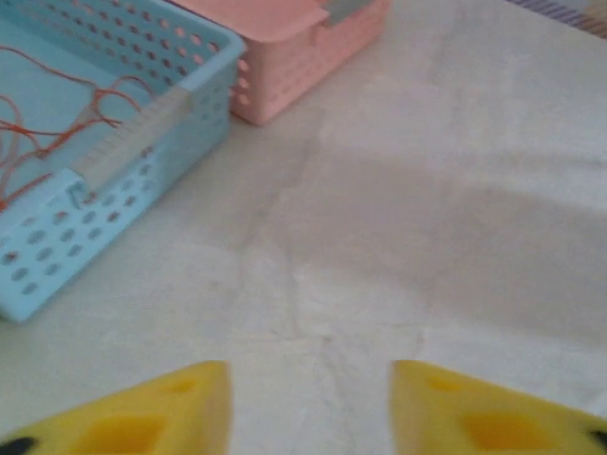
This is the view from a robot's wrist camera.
Operator: camera to the blue basket at pixel (56, 231) distance pls
A. 7.8 centimetres B. 16.5 centimetres C. 24.1 centimetres D. 11.4 centimetres
Robot: C
Operator: is the point at (367, 22) behind the point at (310, 239) depth-wise
A. No B. Yes
Robot: B
Operator: I want to know how far the point at (5, 34) is from the camera.
A. 9.0 centimetres B. 4.2 centimetres C. 40.4 centimetres D. 19.1 centimetres
Robot: C
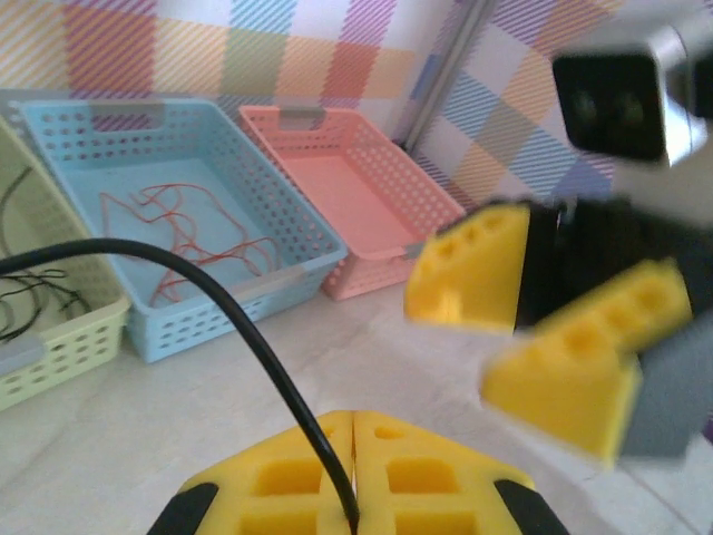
Operator: camera to the point at (379, 61) distance pls
A. 71.7 centimetres B. 139.8 centimetres
Robot: A
Operator: is the point at (218, 310) behind the point at (270, 173) depth-wise
A. No B. Yes
Robot: A
Operator: I want to know how far the point at (169, 240) is from the camera.
A. 47.4 centimetres B. 5.5 centimetres C. 23.2 centimetres D. 11.3 centimetres
Robot: A
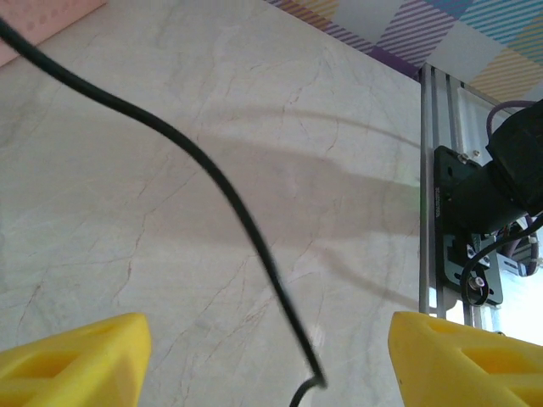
Operator: camera to the point at (507, 283) distance pls
A. 168.8 centimetres B. 34.9 centimetres C. 76.8 centimetres
Robot: B
Operator: is the point at (456, 26) behind the point at (523, 376) depth-wise
A. Yes B. No
Robot: A
Operator: I want to know how far the point at (437, 107) is from the camera.
A. 23.6 centimetres B. 104.2 centimetres C. 49.5 centimetres D. 219.2 centimetres
Robot: C
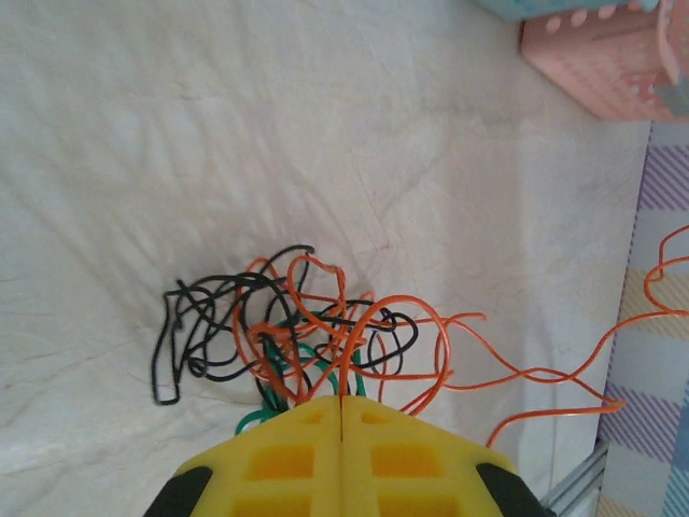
Operator: camera to the point at (469, 125) distance pls
A. 18.2 centimetres B. 26.8 centimetres
Robot: B
Operator: is the point at (558, 204) behind the point at (221, 108) depth-wise
A. Yes B. No
Robot: A
Operator: I want to know how far the point at (607, 33) is from the camera.
A. 24.6 centimetres B. 47.2 centimetres
Robot: A
